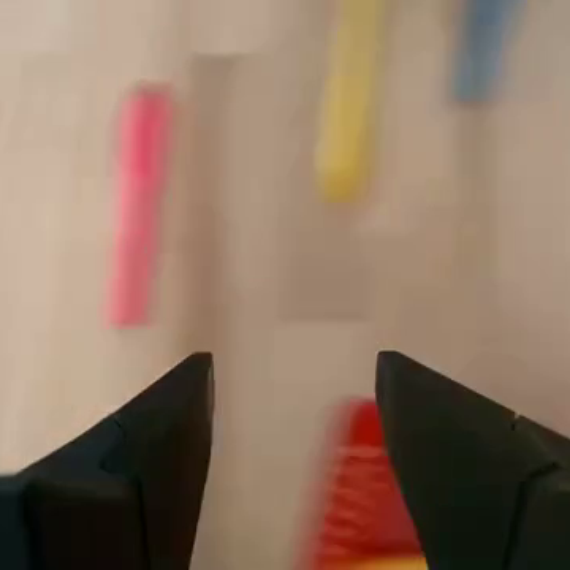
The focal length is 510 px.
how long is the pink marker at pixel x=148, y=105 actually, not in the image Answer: 13.6cm.
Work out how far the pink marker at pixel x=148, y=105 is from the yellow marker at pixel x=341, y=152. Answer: 11.5cm.
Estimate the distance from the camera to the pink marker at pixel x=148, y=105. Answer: 28.6cm.
